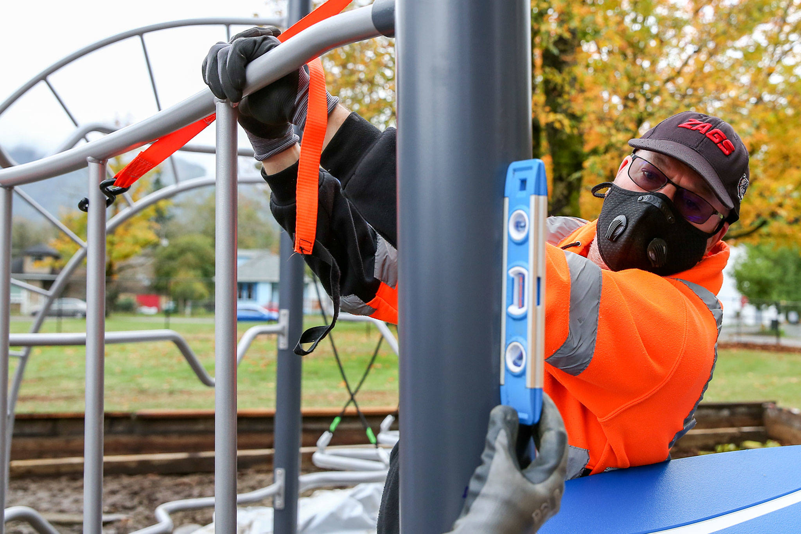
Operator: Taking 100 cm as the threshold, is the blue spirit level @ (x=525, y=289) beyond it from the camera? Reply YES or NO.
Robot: NO
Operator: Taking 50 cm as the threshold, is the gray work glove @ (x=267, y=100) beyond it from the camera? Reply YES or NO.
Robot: YES
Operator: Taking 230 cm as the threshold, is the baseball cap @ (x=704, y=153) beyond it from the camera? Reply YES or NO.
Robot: NO
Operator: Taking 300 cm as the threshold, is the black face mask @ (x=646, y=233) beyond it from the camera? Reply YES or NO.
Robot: NO
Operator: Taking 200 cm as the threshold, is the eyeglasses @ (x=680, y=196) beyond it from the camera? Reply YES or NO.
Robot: NO
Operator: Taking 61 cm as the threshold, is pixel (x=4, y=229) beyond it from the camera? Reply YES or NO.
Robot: YES
